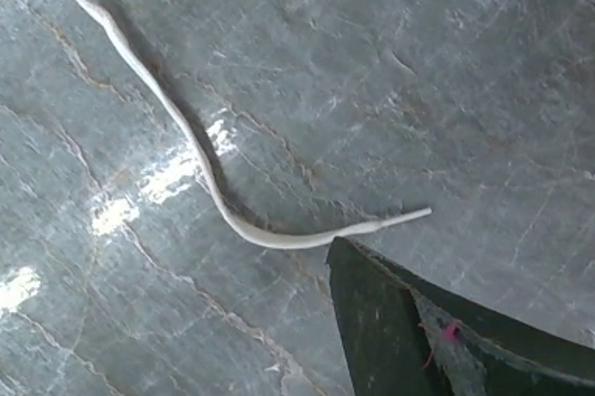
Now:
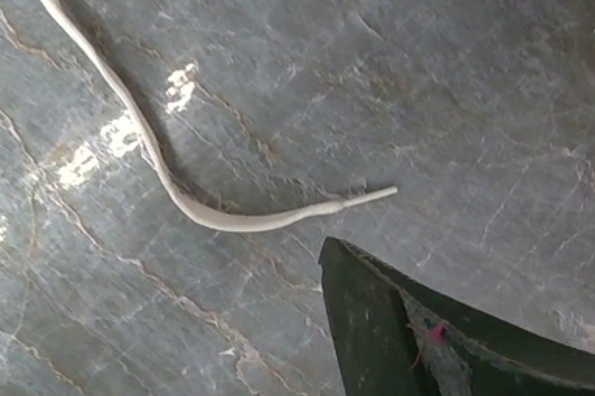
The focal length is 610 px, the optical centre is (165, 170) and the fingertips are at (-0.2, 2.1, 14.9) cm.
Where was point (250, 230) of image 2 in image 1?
[294, 248]
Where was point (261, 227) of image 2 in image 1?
[304, 245]
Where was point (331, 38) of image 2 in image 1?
[368, 73]
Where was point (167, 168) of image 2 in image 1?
[218, 191]
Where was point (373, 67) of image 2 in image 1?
[406, 99]
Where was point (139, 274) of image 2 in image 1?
[190, 290]
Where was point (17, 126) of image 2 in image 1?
[85, 153]
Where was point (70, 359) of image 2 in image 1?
[124, 374]
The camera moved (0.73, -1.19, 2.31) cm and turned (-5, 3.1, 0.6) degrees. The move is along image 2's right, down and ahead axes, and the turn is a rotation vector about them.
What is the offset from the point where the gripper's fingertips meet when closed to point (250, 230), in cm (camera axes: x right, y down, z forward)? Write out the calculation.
Same point in image 1: (294, 248)
Lens distortion: small
Without the rotation = (294, 248) rotated by (5, -3.1, -0.6) degrees = (260, 193)
Disparity in y = 193 - 230 = -37 px
Pixels from centre = 193 - 170 = 23 px
Depth = (focal length * move down - pixels from centre * move ahead) / disparity = (610 * (-1.19) - 23 * 2.31) / (-37) = (-725.9 - 53.13) / (-37) = -779.03 / (-37) = 21.1 cm
Right of the camera = (x - centre x) * depth / focal length = (250 - 165) * 21.1 / 610 = 2.9 cm
Down from the camera = (y - centre y) * depth / focal length = (230 - 170) * 21.1 / 610 = 2.1 cm
Offset = (right, down, depth) - fingertips = (2.9, 2.1, 21.1) - (-0.2, 2.1, 14.9) = (3.1, 0.0, 6.2) cm
Between the fingers? no
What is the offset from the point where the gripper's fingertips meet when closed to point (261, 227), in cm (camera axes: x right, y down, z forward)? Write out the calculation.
Same point in image 1: (304, 245)
Lens distortion: small
Without the rotation = (304, 245) rotated by (5, -3.1, -0.6) degrees = (269, 190)
Disparity in y = 190 - 227 = -37 px
Pixels from centre = 190 - 170 = 20 px
Depth = (focal length * move down - pixels from centre * move ahead) / disparity = (610 * (-1.19) - 20 * 2.31) / (-37) = (-725.9 - 46.2) / (-37) = -772.1 / (-37) = 20.9 cm
Right of the camera = (x - centre x) * depth / focal length = (261 - 165) * 20.9 / 610 = 3.3 cm
Down from the camera = (y - centre y) * depth / focal length = (227 - 170) * 20.9 / 610 = 2.0 cm
Offset = (right, down, depth) - fingertips = (3.3, 2.0, 20.9) - (-0.2, 2.1, 14.9) = (3.5, -0.1, 6.0) cm
Between the fingers? no
